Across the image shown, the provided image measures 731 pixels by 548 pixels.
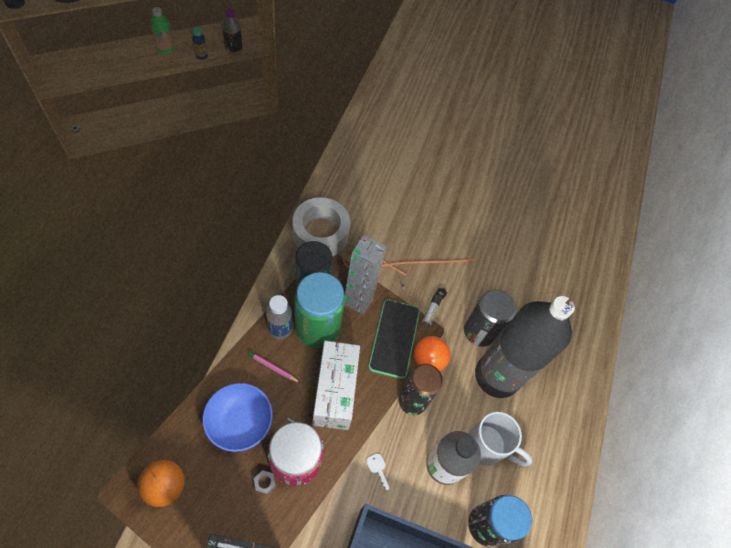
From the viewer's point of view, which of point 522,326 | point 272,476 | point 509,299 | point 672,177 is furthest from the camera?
point 672,177

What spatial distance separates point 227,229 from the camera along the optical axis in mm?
2173

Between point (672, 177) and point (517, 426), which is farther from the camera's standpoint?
point (672, 177)

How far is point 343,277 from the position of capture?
1164mm

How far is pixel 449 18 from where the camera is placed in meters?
1.556

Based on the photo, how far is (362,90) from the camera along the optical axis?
1.404m

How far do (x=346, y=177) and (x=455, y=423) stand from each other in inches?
22.26

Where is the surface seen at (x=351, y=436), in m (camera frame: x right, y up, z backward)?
(-0.025, -0.281, -1.021)

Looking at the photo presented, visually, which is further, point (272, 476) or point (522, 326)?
point (272, 476)

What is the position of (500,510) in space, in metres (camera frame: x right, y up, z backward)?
(0.198, -0.346, -0.863)

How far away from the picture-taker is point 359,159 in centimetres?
130.7

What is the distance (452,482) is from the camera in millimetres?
979

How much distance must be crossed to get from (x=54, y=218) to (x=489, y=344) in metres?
1.720

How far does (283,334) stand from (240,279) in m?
1.058

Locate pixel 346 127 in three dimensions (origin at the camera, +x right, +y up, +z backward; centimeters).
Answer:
(-4.3, 33.5, -134.6)

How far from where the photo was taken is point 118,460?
1764 mm

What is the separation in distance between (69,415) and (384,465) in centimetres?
124.6

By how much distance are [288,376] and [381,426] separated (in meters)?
0.187

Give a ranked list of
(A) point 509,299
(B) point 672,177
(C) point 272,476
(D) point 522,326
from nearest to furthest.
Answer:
(D) point 522,326
(C) point 272,476
(A) point 509,299
(B) point 672,177

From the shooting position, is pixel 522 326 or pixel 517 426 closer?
pixel 522 326

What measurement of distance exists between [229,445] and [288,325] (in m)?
0.224

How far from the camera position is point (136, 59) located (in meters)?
2.096

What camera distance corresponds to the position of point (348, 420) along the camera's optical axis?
96.7cm
